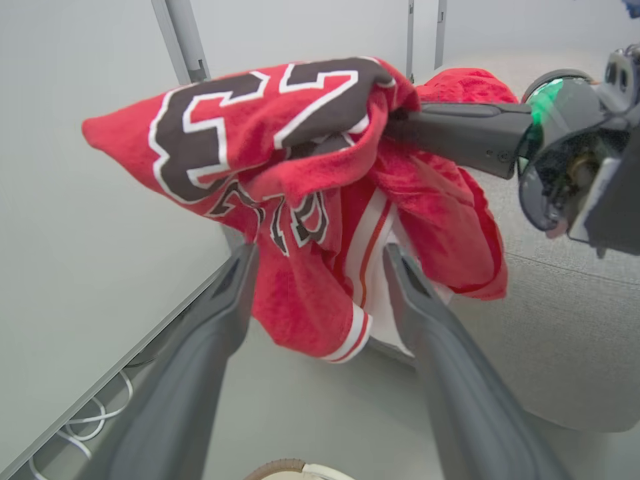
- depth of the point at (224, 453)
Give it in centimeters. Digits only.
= 54.0
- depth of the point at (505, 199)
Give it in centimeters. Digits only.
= 36.8
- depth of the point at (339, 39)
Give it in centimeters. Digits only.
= 93.6
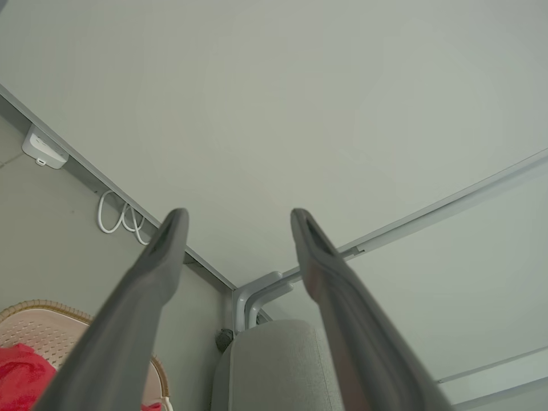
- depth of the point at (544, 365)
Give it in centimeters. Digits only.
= 128.2
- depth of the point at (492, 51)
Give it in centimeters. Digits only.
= 57.9
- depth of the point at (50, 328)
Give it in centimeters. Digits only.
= 37.6
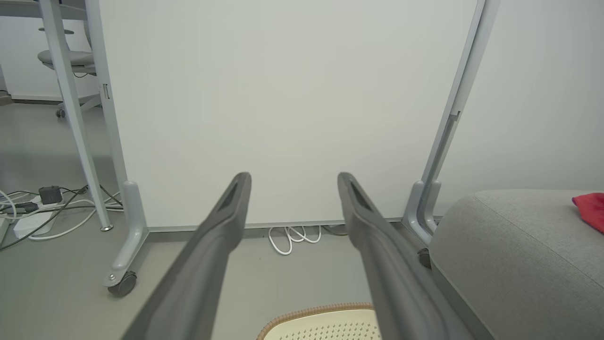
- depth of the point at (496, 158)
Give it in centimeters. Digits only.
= 86.2
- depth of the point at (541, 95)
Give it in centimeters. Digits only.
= 78.0
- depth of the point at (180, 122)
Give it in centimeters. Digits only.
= 61.4
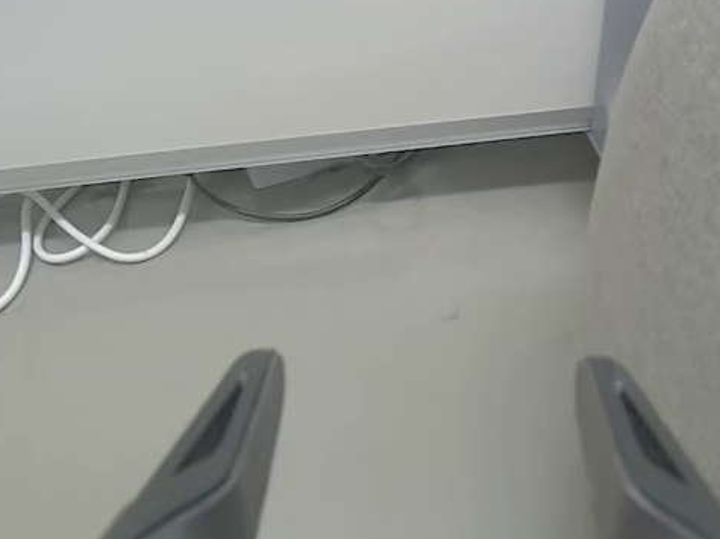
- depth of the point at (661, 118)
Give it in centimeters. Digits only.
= 21.2
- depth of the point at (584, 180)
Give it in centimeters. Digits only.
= 61.4
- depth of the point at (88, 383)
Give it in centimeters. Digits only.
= 51.1
